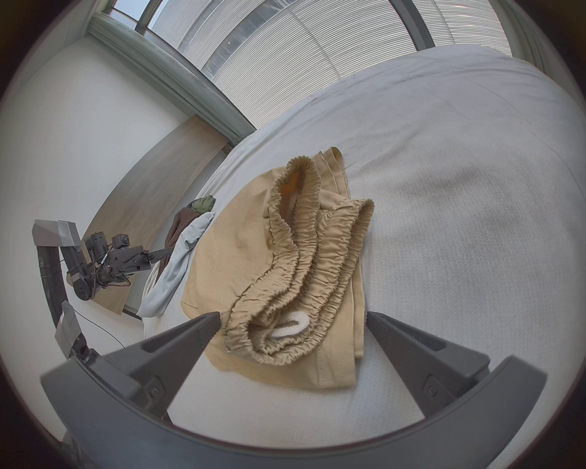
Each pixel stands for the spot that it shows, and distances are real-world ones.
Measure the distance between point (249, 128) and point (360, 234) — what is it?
4.586 ft

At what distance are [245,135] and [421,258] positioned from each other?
1.45 m

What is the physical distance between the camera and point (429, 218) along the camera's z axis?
91mm

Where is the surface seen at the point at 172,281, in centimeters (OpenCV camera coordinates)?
(-32.7, 12.8, 35.8)

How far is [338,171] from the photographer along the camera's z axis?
0.587 feet

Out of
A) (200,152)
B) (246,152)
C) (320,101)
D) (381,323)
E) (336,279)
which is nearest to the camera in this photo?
(381,323)

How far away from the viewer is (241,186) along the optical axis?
423mm

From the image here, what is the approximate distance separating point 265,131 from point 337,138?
724mm

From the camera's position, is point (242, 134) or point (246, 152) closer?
point (246, 152)

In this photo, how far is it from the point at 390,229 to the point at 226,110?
1.42m

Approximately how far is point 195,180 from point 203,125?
0.52 metres

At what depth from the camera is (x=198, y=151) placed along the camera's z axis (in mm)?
1021

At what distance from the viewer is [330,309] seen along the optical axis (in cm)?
9.4

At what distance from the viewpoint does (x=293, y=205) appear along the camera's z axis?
0.12 meters

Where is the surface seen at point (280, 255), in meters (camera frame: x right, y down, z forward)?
(-0.009, 0.015, 0.117)

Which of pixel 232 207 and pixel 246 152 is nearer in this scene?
pixel 232 207

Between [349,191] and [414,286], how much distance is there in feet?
0.37

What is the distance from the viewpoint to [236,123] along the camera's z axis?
1072 mm

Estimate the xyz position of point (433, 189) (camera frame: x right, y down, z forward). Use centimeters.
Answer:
(11.2, -3.6, 9.7)

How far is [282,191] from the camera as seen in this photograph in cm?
11.6

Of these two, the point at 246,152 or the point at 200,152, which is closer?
the point at 246,152

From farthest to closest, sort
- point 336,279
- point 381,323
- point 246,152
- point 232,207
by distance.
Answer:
point 246,152
point 232,207
point 336,279
point 381,323

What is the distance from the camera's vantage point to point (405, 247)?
95 mm
